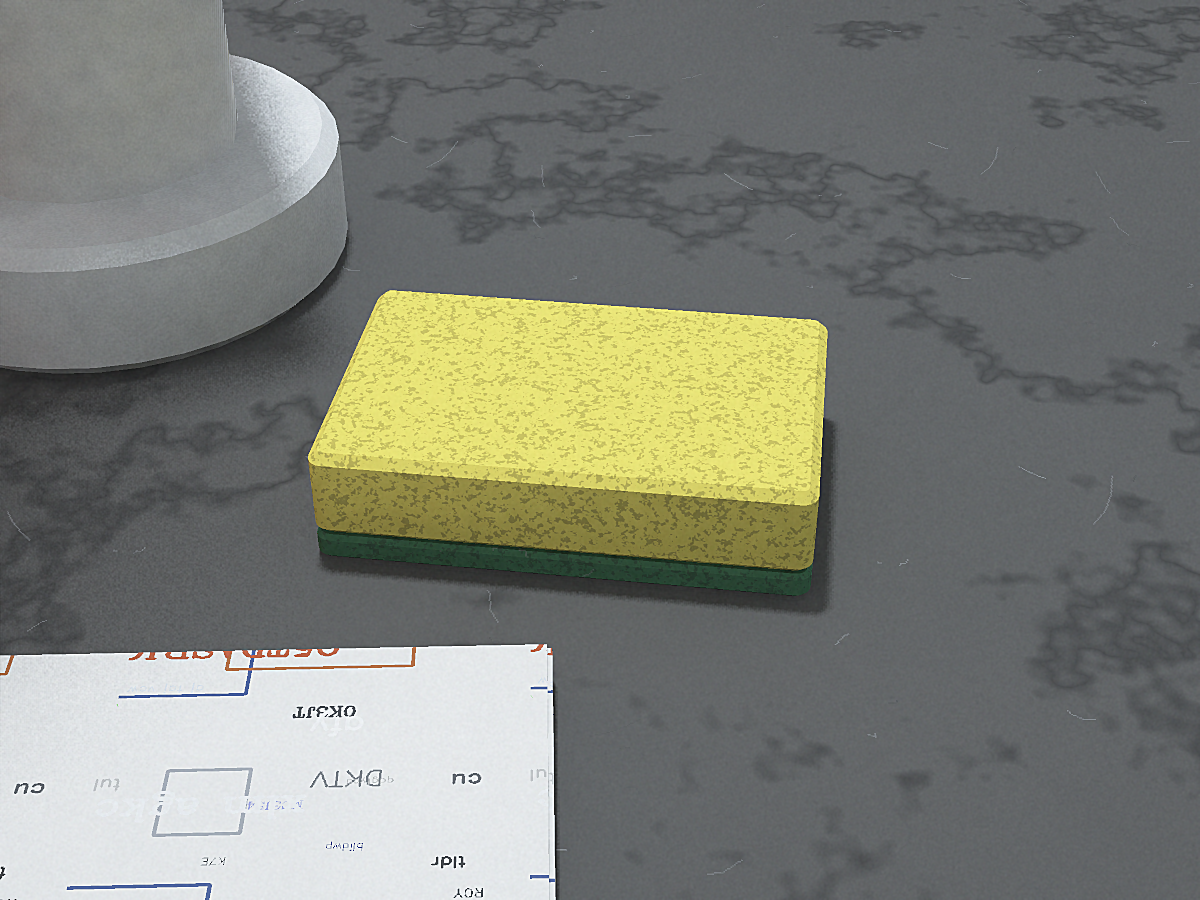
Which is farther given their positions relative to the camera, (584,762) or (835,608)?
(835,608)

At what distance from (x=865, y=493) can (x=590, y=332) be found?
0.07 meters

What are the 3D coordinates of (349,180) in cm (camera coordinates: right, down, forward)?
(-7.3, -7.8, 50.7)

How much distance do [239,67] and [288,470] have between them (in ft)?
0.48

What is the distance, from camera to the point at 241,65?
0.49 meters

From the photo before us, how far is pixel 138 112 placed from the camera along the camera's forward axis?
41.5 centimetres

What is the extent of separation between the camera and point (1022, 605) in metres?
0.36

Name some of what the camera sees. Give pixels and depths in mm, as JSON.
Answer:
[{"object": "sponge", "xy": [577, 442], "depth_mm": 358}]

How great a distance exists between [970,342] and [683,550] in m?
0.12

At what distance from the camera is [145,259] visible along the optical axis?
0.41 meters

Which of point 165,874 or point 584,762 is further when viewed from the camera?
point 584,762

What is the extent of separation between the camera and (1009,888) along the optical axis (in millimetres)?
299

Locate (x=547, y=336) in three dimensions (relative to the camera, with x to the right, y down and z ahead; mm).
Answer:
(-12, -25, 390)

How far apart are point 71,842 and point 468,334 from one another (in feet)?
0.48

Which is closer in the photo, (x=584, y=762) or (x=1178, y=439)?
(x=584, y=762)

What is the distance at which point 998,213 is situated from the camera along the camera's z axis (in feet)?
1.61

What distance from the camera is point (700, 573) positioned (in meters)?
0.36

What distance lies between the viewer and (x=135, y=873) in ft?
0.95
